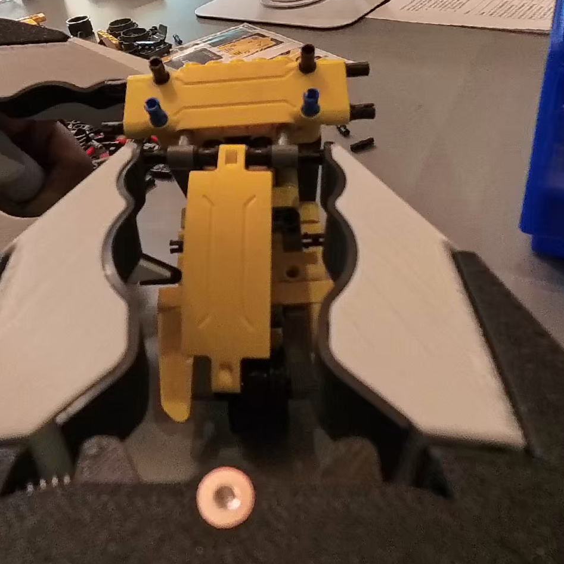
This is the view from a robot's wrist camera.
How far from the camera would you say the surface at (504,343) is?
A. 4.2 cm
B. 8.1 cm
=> B
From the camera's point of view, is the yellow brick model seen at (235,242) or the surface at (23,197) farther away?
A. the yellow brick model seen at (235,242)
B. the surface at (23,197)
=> B
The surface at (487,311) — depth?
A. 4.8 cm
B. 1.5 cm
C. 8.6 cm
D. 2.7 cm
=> C
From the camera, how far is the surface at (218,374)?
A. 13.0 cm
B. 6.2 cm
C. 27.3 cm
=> A
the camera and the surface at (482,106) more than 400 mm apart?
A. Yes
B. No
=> B
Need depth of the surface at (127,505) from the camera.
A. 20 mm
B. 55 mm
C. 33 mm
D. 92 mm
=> B
